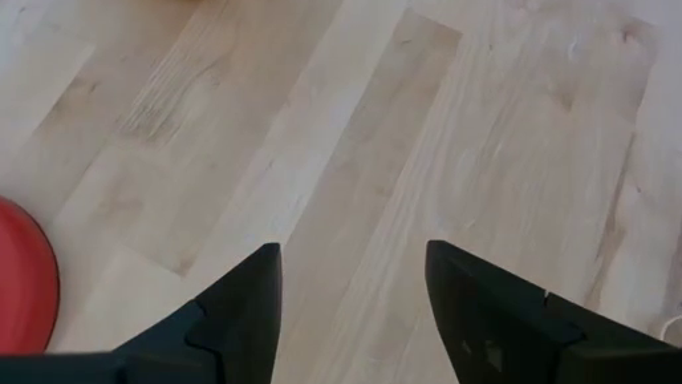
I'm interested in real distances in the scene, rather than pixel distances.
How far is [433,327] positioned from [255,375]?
0.205 meters

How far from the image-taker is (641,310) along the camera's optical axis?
28.2 centimetres

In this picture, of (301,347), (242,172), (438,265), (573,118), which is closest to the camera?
(438,265)

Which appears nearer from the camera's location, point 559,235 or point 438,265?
point 438,265

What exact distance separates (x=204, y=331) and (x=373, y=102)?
25.5 cm

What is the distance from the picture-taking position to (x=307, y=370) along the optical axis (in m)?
0.250

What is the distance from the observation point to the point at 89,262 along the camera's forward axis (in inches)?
9.87

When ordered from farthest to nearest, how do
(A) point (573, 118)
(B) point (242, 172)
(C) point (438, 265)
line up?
(A) point (573, 118) → (B) point (242, 172) → (C) point (438, 265)

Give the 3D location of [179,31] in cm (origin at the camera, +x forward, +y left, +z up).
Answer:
(29.8, 11.7, 11.6)

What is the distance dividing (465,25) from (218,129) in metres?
0.199

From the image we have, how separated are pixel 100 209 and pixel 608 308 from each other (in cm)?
32.4

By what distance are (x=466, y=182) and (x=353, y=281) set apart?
3.94 inches

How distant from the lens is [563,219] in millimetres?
293

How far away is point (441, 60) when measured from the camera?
315 mm

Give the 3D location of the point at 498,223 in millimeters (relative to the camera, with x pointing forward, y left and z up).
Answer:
(287, -101, -21)

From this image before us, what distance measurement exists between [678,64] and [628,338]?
14.39 inches

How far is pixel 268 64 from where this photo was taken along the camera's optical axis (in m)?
0.299

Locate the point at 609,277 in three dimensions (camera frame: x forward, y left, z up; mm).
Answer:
(286, -170, -54)

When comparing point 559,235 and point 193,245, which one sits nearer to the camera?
point 193,245

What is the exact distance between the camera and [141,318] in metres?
0.246

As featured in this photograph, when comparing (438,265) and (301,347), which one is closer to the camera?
(438,265)

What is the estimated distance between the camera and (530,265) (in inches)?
11.09

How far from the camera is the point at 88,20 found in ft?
0.959
